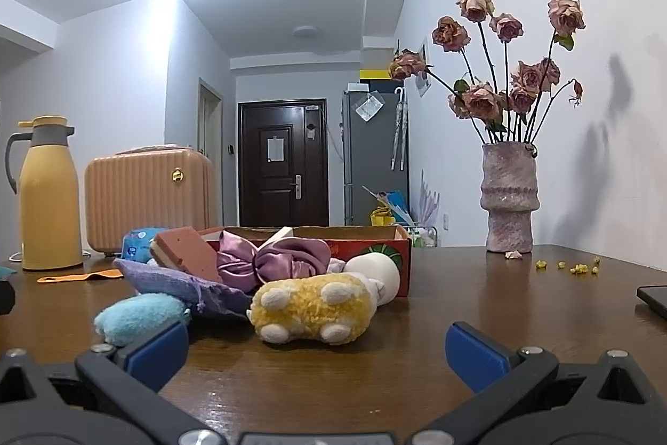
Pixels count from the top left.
> How broad is the yellow plush, in meters?
0.053 meters.
> Need the yellow plush's length. (in meters)
0.106 meters.
> Give the depth of the blue soft packet at pixel (x=135, y=245) relative to the camera. (in meters)
0.729 meters.
> How far away from the viewer does the yellow plush sit, in meters?
0.312 meters.
